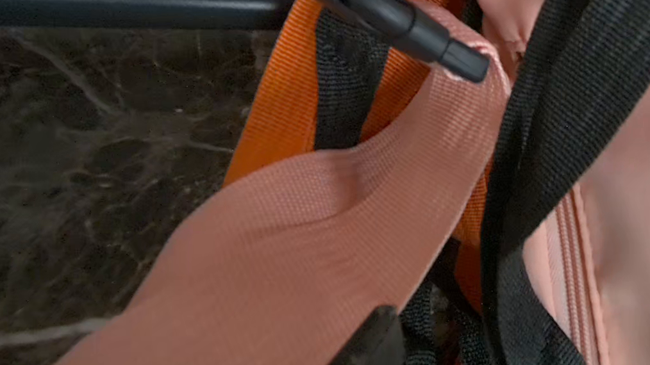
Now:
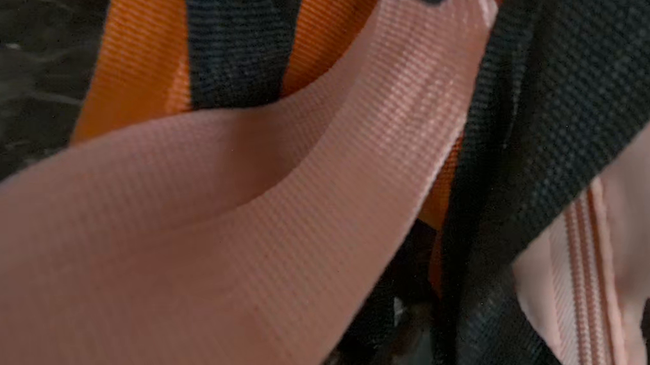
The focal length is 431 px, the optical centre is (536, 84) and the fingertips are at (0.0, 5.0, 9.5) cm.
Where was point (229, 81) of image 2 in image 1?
[336, 131]
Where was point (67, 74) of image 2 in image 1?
[211, 129]
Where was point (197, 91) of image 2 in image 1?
[318, 137]
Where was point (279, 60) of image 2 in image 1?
[363, 116]
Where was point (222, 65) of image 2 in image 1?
[333, 121]
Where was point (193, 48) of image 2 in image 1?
[319, 110]
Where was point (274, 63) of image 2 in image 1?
[360, 119]
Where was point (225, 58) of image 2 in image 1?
[335, 116]
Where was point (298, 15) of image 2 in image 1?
[377, 86]
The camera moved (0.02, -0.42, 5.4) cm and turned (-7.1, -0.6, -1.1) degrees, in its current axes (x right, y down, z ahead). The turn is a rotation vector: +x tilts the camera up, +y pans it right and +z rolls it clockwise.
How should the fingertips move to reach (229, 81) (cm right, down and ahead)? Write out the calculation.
Match in image 1: (336, 131)
Lens distortion: small
Without the rotation = (336, 131) rotated by (7.1, 0.6, 1.1) degrees = (342, 74)
Disparity in x = 342 - 229 = 113 px
Pixels from centre = 342 - 536 = -194 px
Depth = (focal length · move right - pixels from centre · move ahead) / disparity = (431 · 0.02 - (-194) · 5.4) / 113 = (8.62 - (-1047.6)) / 113 = 1056.22 / 113 = 9.3 cm
Right of the camera = (x - centre x) · depth / focal length = (229 - 536) · 9.3 / 431 = -6.6 cm
Down from the camera = (y - centre y) · depth / focal length = (81 - 84) · 9.3 / 431 = -0.1 cm
From the fingertips = (right, down, depth) - fingertips = (-6.6, -0.1, 9.3) - (0.0, 5.0, 9.5) = (-6.6, -5.1, -0.2) cm
Between the fingers? no
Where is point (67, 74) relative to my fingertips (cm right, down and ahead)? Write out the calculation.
Match in image 1: (211, 129)
Lens distortion: small
Without the rotation = (211, 129) rotated by (7.1, 0.6, 1.1) degrees = (219, 69)
Disparity in x = 219 - 67 = 152 px
Pixels from centre = 219 - 536 = -317 px
Depth = (focal length · move right - pixels from centre · move ahead) / disparity = (431 · 0.02 - (-317) · 5.4) / 152 = (8.62 - (-1711.8)) / 152 = 1720.42 / 152 = 11.3 cm
Right of the camera = (x - centre x) · depth / focal length = (67 - 536) · 11.3 / 431 = -12.3 cm
Down from the camera = (y - centre y) · depth / focal length = (74 - 84) · 11.3 / 431 = -0.3 cm
From the fingertips = (right, down, depth) - fingertips = (-12.3, -0.3, 11.3) - (0.0, 5.0, 9.5) = (-12.3, -5.3, 1.8) cm
Between the fingers? no
